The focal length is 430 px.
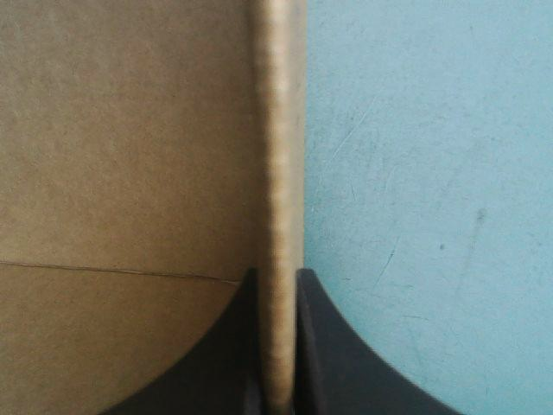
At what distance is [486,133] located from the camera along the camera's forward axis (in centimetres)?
32.5

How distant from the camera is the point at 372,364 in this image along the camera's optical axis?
7.6cm

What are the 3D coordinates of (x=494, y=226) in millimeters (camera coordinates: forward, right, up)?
(316, 161, -29)

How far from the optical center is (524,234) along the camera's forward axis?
1.032 ft

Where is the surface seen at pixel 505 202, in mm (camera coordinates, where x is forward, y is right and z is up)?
(318, 169, -11)

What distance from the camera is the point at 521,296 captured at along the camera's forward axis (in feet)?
1.016

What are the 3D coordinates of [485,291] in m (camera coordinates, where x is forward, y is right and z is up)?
(0.311, 0.151, -0.075)

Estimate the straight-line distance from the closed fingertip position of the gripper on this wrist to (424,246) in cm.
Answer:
22.2

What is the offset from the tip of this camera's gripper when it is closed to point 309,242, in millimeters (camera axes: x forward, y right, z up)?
(194, 24, -9)

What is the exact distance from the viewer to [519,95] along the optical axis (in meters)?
0.327

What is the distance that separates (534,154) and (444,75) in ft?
0.290

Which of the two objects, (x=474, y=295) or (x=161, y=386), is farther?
(x=474, y=295)

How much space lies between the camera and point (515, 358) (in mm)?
305

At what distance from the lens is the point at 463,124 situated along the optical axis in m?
0.326

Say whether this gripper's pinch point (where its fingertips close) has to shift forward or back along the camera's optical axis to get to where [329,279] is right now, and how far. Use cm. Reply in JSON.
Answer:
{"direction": "forward", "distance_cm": 19.0}

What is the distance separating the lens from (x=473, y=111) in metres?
0.327

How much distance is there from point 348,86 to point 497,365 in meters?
0.228

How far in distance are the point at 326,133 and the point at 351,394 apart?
274 millimetres

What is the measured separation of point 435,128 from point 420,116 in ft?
0.047

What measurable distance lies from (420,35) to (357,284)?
7.77 inches

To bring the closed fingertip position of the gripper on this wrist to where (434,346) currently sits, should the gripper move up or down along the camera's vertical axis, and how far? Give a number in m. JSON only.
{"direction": "down", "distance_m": 0.081}

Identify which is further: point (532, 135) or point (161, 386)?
point (532, 135)

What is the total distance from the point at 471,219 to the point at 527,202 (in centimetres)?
4.3

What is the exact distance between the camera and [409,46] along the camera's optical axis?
334 millimetres
